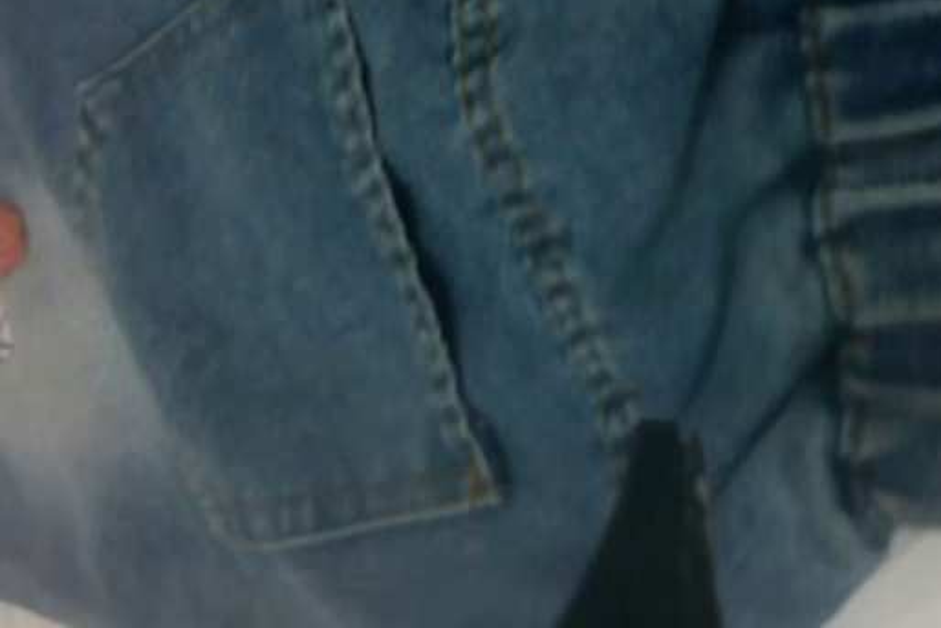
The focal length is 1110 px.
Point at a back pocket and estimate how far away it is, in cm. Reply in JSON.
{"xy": [242, 224], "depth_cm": 24.2}
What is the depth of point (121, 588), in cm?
33.1
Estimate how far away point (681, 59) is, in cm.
14.8
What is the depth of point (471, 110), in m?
0.177
